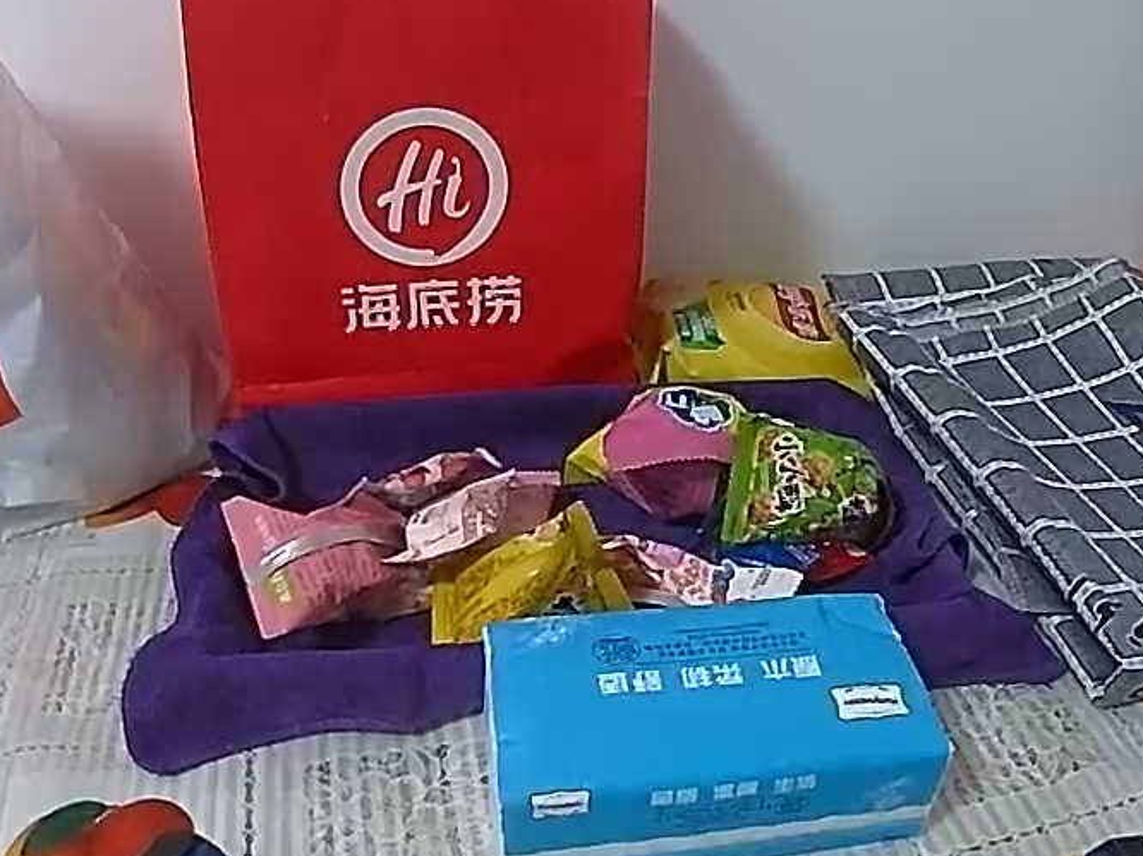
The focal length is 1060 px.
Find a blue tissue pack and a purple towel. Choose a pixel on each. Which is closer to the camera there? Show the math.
Blue tissue pack: pixel (687, 733), depth ~ 34.6 cm
Purple towel: pixel (201, 693), depth ~ 38.8 cm
Compare the depths: 34.6 < 38.8
Closer to the camera: blue tissue pack
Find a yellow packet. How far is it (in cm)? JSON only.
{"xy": [743, 330], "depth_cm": 62.3}
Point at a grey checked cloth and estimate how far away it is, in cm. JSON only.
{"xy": [1011, 376], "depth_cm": 61.8}
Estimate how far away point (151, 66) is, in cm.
52.4
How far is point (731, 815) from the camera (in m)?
0.35
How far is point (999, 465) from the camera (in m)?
0.50
